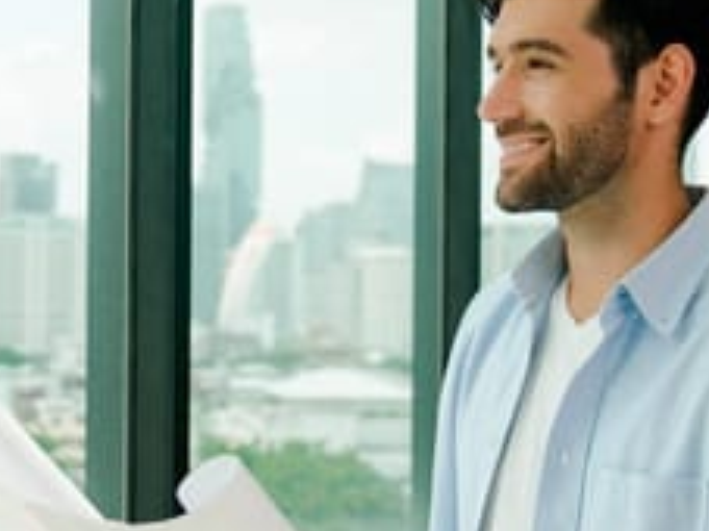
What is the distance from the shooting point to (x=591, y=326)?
4.94 ft

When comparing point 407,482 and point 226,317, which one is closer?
point 226,317

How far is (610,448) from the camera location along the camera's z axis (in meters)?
1.39

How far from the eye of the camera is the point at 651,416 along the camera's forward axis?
4.51 feet

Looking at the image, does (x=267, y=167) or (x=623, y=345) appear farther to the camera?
(x=267, y=167)

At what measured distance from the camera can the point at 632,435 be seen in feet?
4.53

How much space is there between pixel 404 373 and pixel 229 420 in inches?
29.1

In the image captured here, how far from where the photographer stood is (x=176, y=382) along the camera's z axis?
6.43 ft

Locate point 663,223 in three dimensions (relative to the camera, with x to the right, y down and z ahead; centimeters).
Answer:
(22, -3, 149)

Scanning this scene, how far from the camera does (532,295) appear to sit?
5.12 feet

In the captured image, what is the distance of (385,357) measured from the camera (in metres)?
2.79

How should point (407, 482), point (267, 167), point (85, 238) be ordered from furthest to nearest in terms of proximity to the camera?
point (407, 482)
point (267, 167)
point (85, 238)

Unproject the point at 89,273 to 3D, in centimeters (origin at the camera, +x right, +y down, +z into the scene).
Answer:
(-24, 1, 188)

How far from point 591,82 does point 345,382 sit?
1.18 meters

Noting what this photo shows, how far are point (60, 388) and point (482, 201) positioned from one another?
1.33 metres

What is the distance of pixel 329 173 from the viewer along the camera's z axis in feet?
8.35

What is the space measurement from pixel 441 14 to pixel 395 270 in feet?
1.22

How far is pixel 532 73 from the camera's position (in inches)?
58.5

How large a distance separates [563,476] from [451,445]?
0.18m

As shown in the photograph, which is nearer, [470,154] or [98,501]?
[98,501]

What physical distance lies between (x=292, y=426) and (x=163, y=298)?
480 mm

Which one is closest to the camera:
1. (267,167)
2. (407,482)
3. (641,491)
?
(641,491)

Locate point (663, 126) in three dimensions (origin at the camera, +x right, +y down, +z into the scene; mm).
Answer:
(217, -97, 1497)
